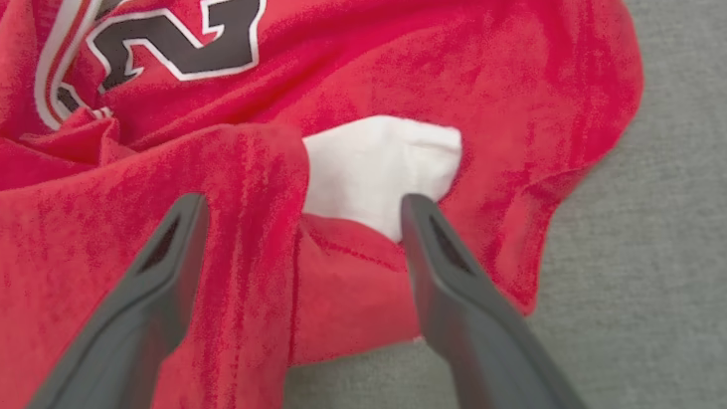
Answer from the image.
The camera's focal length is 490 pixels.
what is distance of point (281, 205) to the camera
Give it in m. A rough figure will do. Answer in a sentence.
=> From the viewpoint of this photo, point (281, 205) is 0.13 m away.
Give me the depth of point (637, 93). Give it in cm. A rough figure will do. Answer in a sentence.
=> The estimated depth of point (637, 93) from the camera is 17 cm.
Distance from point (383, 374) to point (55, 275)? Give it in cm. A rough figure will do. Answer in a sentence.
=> The direct distance between point (55, 275) and point (383, 374) works out to 10 cm.
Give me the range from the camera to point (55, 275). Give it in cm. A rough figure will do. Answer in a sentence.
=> In this image, the depth of point (55, 275) is roughly 13 cm.
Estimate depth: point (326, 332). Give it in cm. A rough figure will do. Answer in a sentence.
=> The distance from the camera to point (326, 332) is 14 cm.
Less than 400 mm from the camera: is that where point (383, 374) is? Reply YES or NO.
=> YES
